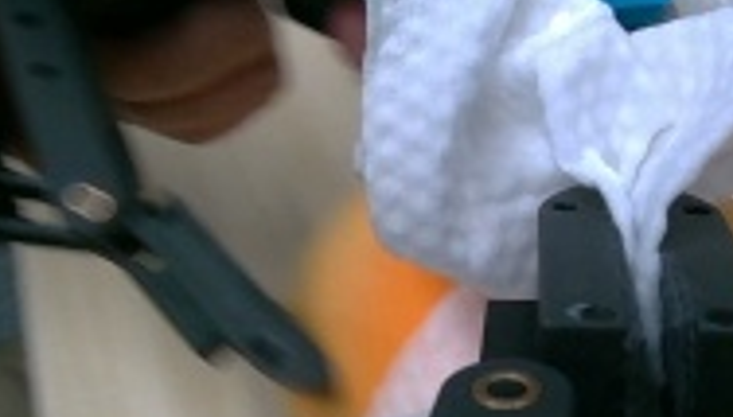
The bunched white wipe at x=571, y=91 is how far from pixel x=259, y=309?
Roughly 61 millimeters.
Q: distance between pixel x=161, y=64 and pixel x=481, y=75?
Roughly 109 millimeters.
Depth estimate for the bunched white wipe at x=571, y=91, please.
Roughly 98 millimeters.
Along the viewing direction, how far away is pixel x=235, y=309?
Roughly 133 millimeters.
